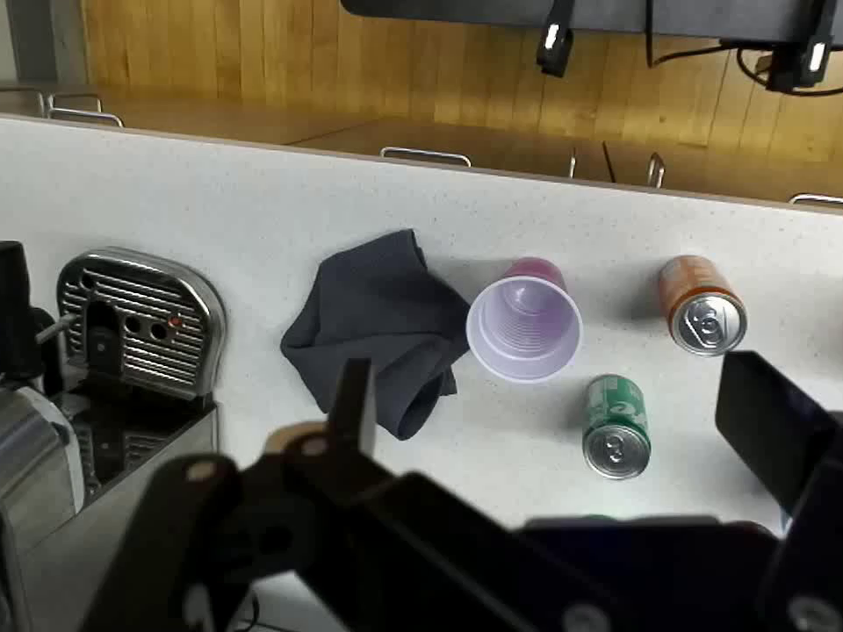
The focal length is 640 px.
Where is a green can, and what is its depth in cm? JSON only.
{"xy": [617, 441], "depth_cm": 54.0}
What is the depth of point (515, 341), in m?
0.564
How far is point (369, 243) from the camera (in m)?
0.637
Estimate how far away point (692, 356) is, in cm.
61.1
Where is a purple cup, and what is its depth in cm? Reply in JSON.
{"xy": [523, 314], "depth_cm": 57.1}
